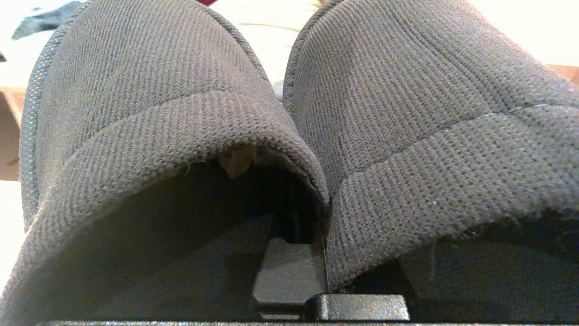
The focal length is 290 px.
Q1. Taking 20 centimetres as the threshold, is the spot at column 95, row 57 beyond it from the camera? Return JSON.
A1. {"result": false}

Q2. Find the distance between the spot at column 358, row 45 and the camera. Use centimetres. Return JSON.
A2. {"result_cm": 10.6}

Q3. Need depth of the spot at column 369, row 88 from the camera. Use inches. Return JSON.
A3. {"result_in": 3.7}

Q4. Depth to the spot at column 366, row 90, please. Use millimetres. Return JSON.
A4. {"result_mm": 95}

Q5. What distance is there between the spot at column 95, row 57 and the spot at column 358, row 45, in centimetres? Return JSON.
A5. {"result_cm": 8.9}

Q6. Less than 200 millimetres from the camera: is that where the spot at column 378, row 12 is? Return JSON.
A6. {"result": true}

